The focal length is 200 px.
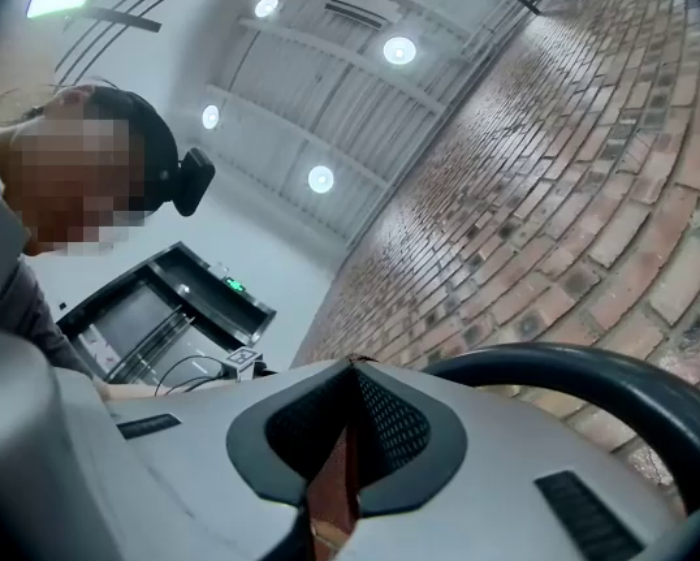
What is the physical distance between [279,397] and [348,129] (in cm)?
460.1

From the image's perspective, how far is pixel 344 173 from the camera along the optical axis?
3.898 m

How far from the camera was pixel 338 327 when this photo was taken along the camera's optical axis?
134.2 cm

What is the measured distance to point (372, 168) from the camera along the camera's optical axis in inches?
146.84

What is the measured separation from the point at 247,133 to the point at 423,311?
5.536m

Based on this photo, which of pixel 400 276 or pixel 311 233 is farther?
pixel 311 233

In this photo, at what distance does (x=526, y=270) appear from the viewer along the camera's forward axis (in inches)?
11.34

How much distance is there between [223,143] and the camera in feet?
12.867

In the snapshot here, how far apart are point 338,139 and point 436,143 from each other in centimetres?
229.4

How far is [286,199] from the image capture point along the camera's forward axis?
14.794 ft

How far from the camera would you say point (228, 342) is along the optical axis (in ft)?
7.526

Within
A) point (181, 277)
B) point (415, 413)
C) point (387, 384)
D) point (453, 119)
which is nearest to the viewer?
point (415, 413)

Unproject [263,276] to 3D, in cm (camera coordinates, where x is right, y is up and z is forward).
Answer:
(-142.8, 4.9, 310.6)

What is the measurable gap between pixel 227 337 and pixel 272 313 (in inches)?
28.12

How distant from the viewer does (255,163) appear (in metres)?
4.125

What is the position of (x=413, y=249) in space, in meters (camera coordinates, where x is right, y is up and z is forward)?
(0.303, 0.147, 0.904)

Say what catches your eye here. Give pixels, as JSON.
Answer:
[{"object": "glass door", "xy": [159, 314]}, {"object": "person", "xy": [25, 302]}]

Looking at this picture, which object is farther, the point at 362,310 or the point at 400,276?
the point at 362,310
